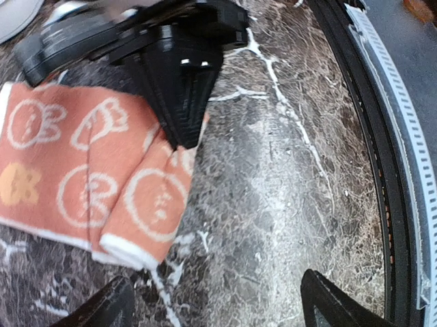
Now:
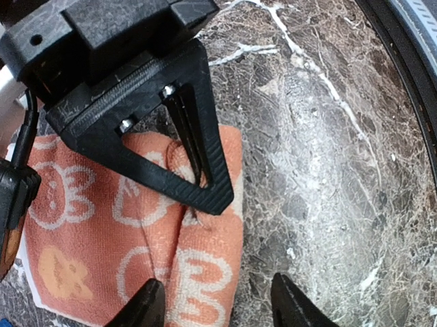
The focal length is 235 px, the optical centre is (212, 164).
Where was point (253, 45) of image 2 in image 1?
[249, 90]
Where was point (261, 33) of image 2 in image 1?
[256, 81]
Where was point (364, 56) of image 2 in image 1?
[335, 111]
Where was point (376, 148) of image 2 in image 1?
[333, 184]
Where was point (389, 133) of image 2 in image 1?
[345, 174]
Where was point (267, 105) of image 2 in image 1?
[252, 140]
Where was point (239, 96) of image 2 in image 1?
[232, 129]
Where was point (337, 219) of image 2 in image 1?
[296, 235]
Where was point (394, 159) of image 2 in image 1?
[346, 195]
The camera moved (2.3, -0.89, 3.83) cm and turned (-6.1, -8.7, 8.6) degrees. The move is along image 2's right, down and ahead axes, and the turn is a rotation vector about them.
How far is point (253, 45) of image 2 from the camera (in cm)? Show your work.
In image 1: (249, 90)
Lens distortion: too large to triangulate
Estimated depth ≈ 16.6 cm
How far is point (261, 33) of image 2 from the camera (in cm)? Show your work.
In image 1: (256, 81)
Lens distortion: too large to triangulate
Estimated depth ≈ 16.8 cm
